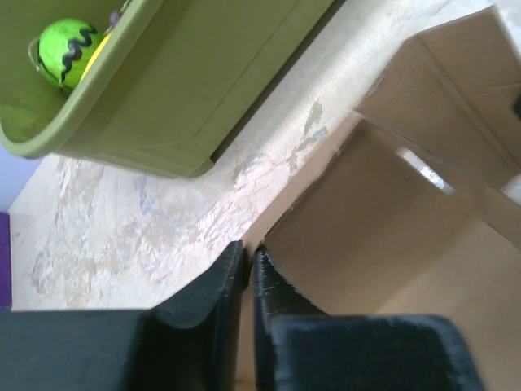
Which side of the image would the brown corrugated cardboard paper box @ (373, 235) move toward on its way to the green fruit bin @ (181, 68), the left or the right?
(a) right
(b) left
(b) left
In the image, to move the green fruit bin @ (181, 68) to the brown corrugated cardboard paper box @ (373, 235), is the direction down or up?
(a) down
(b) up
(a) down
